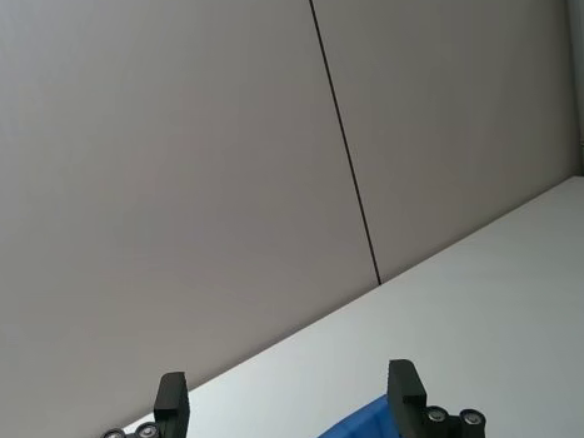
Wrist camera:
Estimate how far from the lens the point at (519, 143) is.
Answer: 31.1 in
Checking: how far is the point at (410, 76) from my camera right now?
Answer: 26.2 in
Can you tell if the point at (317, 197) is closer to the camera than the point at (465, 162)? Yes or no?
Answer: yes
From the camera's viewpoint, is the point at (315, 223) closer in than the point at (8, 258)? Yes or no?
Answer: no
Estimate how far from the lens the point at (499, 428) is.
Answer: 16.1 in
